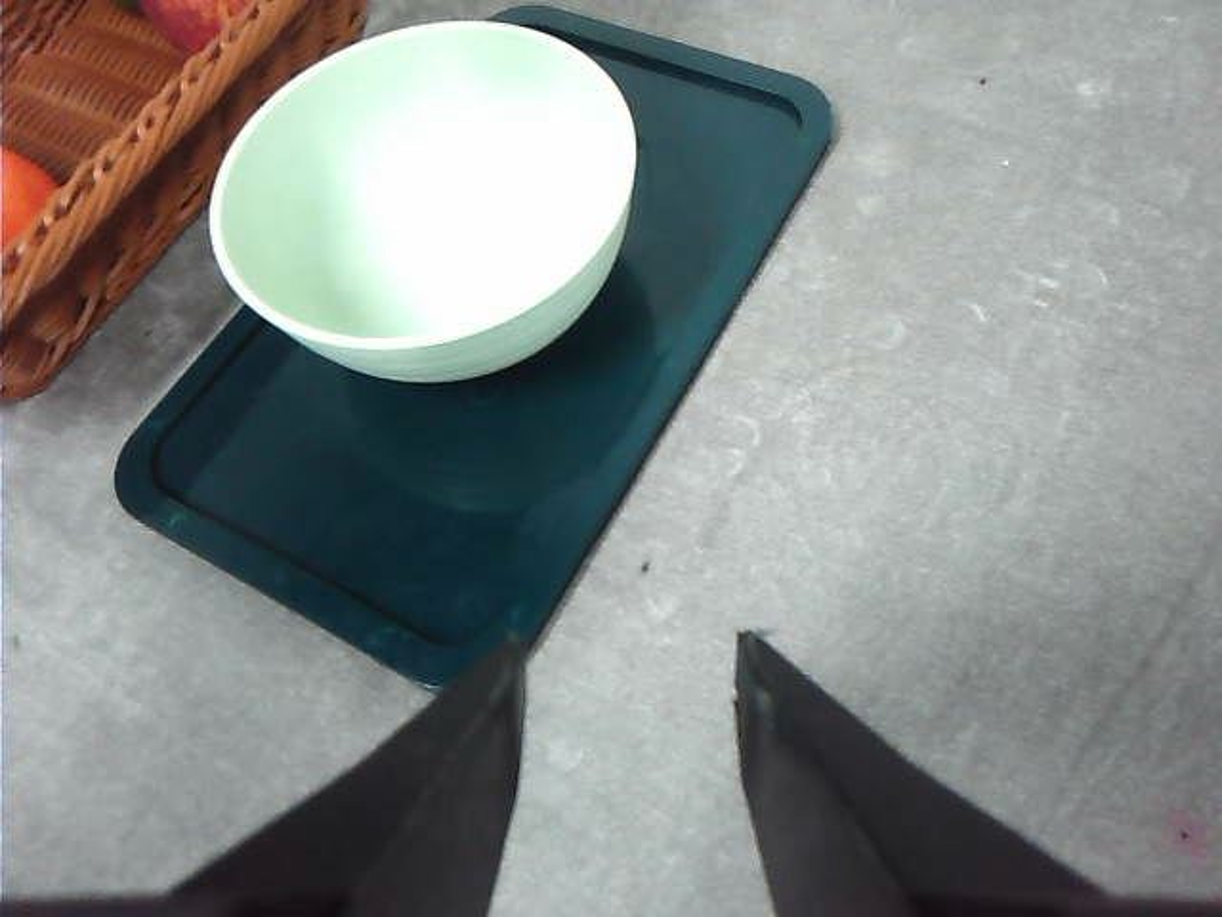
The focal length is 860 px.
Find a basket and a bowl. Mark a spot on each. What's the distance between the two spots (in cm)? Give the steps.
Basket: pixel (117, 77), depth ~ 38.5 cm
Bowl: pixel (417, 211), depth ~ 32.3 cm
Offset in the image plane ~ 16.7 cm
Depth offset = 38.5 - 32.3 = 6.2 cm
Total distance = sqrt(offset in the image plane**2 + depth offset**2) = sqrt(16.7**2 + 6.2**2) = 17.8 cm
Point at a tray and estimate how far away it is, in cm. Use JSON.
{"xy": [426, 520], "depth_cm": 28.0}
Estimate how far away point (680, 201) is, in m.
0.328
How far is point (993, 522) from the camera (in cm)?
26.5
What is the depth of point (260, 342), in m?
0.317
